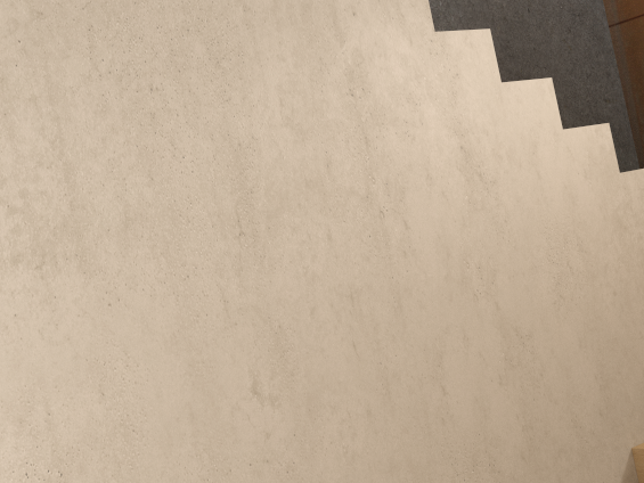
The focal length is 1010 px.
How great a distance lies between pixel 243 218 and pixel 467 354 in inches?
34.0

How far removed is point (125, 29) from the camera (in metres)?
2.50

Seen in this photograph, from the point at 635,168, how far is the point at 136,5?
317 cm

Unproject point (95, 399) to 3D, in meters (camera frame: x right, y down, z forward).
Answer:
(-0.53, 0.37, 2.35)

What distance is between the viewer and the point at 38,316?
90.0 inches

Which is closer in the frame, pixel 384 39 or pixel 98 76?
pixel 98 76

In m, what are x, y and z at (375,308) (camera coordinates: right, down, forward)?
(0.15, 0.19, 2.88)

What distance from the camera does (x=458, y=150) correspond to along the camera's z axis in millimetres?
3150

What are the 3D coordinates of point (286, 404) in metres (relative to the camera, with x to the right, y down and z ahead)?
(-0.09, 0.43, 2.67)

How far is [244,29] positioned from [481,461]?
1.44 meters

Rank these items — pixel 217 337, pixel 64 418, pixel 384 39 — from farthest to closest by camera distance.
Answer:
pixel 384 39 > pixel 217 337 > pixel 64 418

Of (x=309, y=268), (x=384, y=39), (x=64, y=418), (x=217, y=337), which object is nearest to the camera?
(x=64, y=418)

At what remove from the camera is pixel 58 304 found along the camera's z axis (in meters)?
2.32

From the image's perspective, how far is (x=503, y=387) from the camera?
3.14 meters

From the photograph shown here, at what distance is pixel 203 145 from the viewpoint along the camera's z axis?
260 centimetres

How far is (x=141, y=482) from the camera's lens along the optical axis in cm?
240

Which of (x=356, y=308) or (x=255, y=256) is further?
(x=356, y=308)

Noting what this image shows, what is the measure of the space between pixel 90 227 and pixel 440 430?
1.21 metres

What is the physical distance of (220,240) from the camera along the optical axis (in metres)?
2.60

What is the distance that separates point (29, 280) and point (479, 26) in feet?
9.06

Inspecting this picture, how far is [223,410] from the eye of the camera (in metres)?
2.55

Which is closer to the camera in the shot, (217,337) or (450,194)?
(217,337)

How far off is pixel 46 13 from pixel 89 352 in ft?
2.69
